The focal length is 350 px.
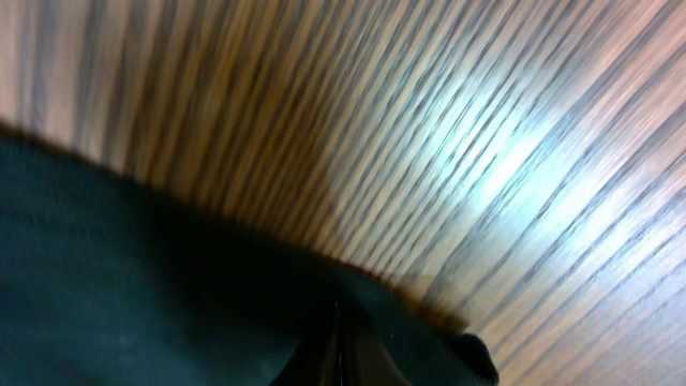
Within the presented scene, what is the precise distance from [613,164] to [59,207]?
4.84 inches

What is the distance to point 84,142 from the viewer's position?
0.068 meters

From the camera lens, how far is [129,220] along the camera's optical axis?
7.5cm

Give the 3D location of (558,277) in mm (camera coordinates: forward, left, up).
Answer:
(96, -61, -24)

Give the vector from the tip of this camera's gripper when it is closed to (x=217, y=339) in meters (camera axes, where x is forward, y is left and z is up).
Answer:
(0.001, 0.034, -0.006)

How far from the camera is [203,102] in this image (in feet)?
0.215

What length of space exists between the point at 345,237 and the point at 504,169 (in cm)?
3.9

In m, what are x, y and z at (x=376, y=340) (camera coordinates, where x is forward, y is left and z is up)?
(0.069, -0.007, -0.030)

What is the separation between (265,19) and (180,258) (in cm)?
5.6

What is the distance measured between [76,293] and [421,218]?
0.278ft

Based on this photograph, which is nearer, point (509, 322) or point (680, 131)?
point (680, 131)

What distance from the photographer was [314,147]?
0.072m

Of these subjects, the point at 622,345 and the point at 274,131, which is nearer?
the point at 274,131

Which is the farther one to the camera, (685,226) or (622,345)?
(622,345)

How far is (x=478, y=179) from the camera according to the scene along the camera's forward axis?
0.259ft

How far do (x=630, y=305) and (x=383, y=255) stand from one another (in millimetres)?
82

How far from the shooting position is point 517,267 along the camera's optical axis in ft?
0.306

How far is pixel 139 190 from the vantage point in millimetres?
73

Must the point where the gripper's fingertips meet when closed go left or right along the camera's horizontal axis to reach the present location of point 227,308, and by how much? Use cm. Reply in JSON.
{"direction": "left", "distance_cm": 2.9}

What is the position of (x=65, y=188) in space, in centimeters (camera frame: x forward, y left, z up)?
(7.1, 5.6, 0.1)

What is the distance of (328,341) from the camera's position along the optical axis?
6.9cm

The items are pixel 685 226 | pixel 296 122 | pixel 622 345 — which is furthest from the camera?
pixel 622 345

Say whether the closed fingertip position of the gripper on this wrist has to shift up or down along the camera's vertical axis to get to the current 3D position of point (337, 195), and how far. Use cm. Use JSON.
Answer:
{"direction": "up", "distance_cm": 3.4}

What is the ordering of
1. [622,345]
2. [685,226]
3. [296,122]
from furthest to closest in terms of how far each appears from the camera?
[622,345], [685,226], [296,122]

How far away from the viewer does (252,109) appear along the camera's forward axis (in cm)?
6.7

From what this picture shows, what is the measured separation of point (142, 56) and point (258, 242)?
0.145ft

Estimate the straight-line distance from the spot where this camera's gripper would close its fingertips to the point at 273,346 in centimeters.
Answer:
2.1
